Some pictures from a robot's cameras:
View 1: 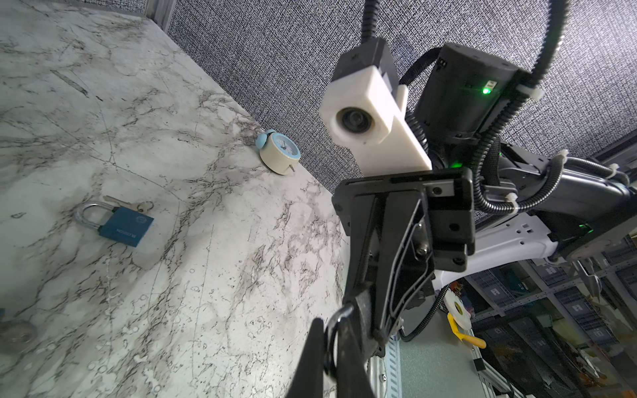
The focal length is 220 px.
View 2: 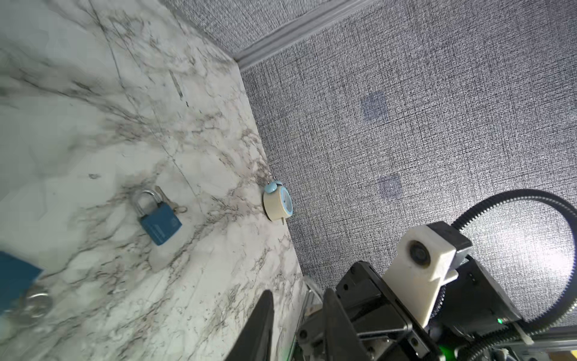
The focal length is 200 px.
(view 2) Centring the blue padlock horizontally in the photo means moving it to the right.
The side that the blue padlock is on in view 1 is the left.
